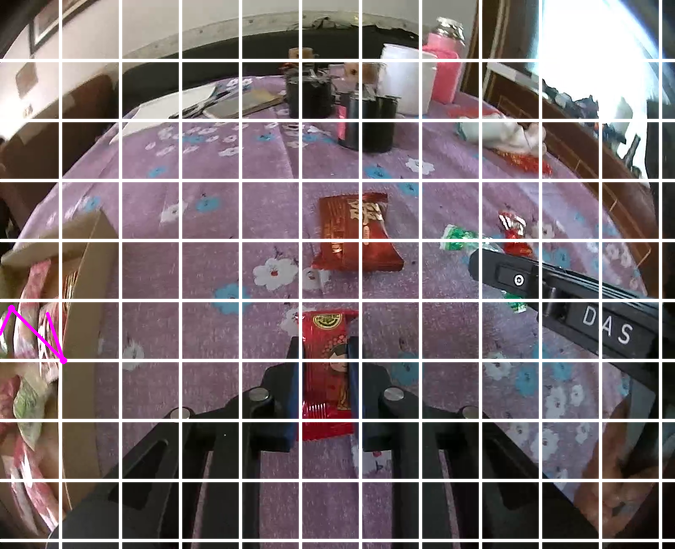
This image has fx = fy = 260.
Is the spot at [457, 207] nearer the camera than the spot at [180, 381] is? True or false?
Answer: False.
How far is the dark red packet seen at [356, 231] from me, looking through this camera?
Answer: 153 mm.
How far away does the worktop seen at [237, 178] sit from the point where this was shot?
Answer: 207 mm.
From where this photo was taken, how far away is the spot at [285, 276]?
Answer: 153 mm.
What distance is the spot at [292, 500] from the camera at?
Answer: 85 mm.
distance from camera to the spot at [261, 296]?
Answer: 145 mm.
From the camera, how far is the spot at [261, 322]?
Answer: 136 mm.
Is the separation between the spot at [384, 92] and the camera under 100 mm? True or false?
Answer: False.
